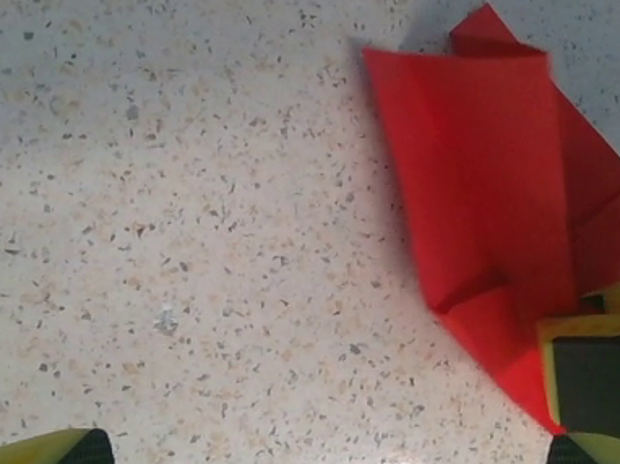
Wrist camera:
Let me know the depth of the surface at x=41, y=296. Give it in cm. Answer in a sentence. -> Seen from the camera, the surface at x=41, y=296 lies at a depth of 19.9 centimeters.
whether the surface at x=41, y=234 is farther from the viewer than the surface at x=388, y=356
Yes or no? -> no
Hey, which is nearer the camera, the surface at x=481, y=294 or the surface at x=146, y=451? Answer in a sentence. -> Out of the surface at x=481, y=294 and the surface at x=146, y=451, closest to the camera is the surface at x=146, y=451.
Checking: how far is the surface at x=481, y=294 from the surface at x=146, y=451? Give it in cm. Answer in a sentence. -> Measured in 3D, the distance from the surface at x=481, y=294 to the surface at x=146, y=451 is 14.2 centimeters.
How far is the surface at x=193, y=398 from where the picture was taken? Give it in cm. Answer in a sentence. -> The surface at x=193, y=398 lies at roughly 21.7 centimeters from the camera.
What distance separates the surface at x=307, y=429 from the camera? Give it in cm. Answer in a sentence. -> Measured from the camera, the surface at x=307, y=429 is 23.4 centimeters away.
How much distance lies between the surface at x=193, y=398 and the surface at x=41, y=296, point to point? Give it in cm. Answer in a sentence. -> The straight-line distance between the surface at x=193, y=398 and the surface at x=41, y=296 is 6.1 centimeters.
